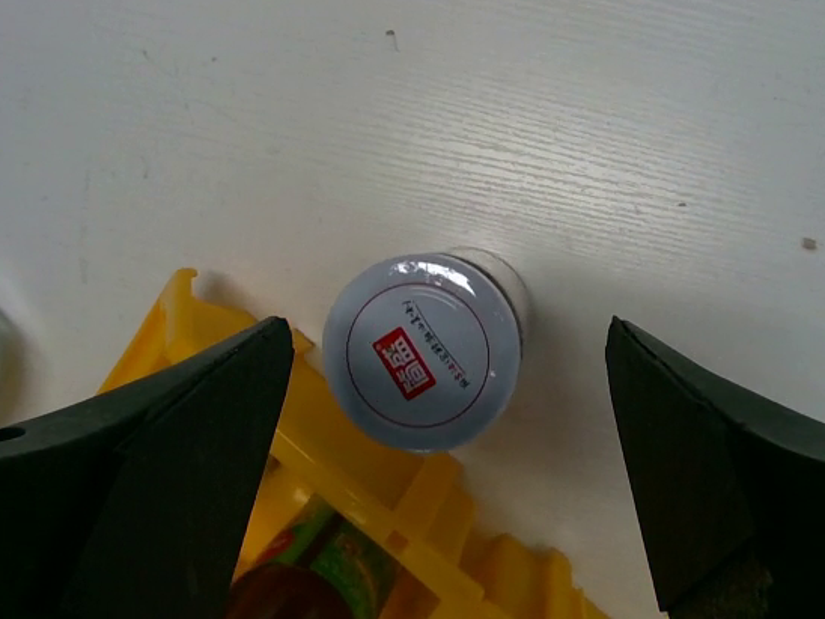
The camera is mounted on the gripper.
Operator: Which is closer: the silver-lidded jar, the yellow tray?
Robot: The silver-lidded jar.
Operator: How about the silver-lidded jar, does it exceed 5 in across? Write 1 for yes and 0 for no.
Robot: 0
